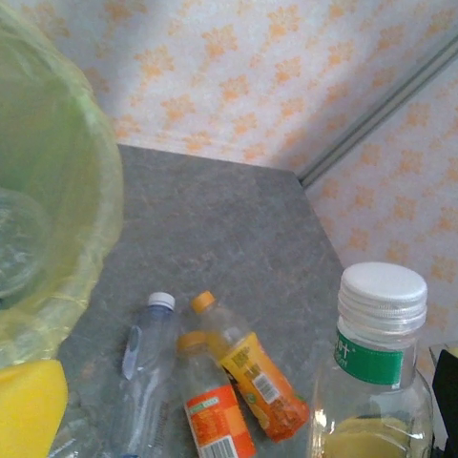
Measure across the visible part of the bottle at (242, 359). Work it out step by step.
True size ≈ 20.2 cm
Edges: (197, 297), (296, 432)
Apparent size = √((296 − 197)² + (432 − 297)²) = 167 px
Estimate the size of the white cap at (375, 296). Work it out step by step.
True size ≈ 3.8 cm
Edges: (339, 294), (425, 301)
Apparent size = √((425 − 339)² + (301 − 294)²) = 86 px
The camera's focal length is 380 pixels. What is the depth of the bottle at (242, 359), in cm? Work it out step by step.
Depth = focal length × true size ÷ apparent size = 380 × 20.2 ÷ 167 = 46.0 cm
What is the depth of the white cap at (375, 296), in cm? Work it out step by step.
Depth = focal length × true size ÷ apparent size = 380 × 3.8 ÷ 86 = 16.8 cm
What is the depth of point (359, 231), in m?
0.846
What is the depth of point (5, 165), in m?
0.258
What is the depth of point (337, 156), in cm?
86.2
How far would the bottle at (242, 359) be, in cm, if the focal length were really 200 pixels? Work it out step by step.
Depth = focal length × true size ÷ apparent size = 200 × 20.2 ÷ 167 = 24.2 cm
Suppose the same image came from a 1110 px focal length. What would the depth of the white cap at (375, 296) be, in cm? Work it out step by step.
Depth = focal length × true size ÷ apparent size = 1110 × 3.8 ÷ 86 = 49.0 cm
